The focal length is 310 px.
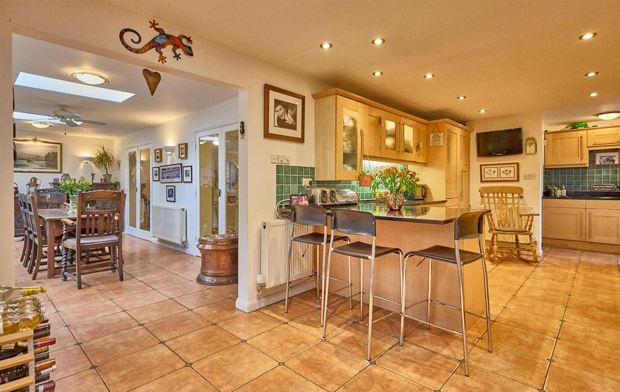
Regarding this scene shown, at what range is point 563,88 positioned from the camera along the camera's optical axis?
3814 mm

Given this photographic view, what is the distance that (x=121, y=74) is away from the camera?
3.39m

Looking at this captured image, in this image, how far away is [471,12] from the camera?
2148mm

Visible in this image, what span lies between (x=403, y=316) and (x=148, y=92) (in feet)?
13.1

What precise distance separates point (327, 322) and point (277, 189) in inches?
52.0

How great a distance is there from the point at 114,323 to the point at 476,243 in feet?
10.2

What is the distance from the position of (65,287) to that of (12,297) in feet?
9.47

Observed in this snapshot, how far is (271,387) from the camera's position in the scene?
1.75 m

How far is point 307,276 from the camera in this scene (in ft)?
10.5

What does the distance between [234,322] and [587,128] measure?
657cm

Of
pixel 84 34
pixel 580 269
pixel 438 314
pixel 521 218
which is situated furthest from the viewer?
pixel 521 218

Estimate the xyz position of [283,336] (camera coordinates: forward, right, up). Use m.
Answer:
(2.35, -0.20, -1.06)

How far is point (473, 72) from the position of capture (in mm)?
3283

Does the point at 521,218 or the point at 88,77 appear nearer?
the point at 88,77

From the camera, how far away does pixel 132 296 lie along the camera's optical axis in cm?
322

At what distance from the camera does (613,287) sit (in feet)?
11.2

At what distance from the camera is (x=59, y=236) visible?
399 centimetres

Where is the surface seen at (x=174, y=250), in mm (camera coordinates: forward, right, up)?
(5457, -2376, -947)

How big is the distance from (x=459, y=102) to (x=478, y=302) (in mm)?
2936

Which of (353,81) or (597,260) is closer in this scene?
(353,81)

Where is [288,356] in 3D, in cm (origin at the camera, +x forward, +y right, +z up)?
(207, -14, -107)

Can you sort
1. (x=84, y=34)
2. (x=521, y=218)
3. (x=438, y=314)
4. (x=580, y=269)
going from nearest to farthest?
1. (x=84, y=34)
2. (x=438, y=314)
3. (x=580, y=269)
4. (x=521, y=218)
